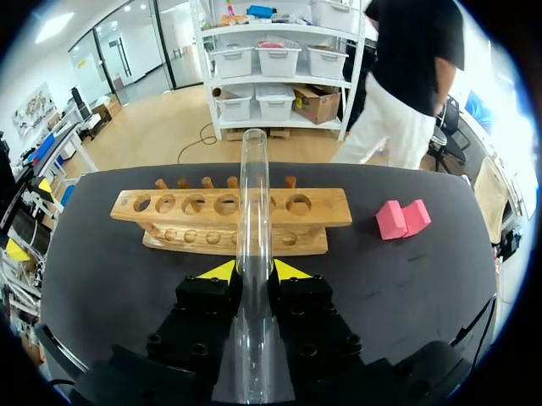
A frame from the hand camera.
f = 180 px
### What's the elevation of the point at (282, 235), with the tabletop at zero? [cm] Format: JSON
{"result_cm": 1.5}

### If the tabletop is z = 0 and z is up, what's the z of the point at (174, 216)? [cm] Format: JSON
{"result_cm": 8.4}

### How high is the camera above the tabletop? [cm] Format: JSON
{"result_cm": 20.7}

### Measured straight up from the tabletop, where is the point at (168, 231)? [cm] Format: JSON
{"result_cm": 1.5}

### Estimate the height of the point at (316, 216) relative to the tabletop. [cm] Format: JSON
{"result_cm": 8.5}

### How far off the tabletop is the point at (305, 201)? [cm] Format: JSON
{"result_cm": 8.1}

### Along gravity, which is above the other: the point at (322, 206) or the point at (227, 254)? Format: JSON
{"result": "point at (322, 206)"}

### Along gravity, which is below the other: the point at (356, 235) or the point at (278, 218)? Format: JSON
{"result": "point at (356, 235)"}

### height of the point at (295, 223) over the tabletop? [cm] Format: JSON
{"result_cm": 8.4}

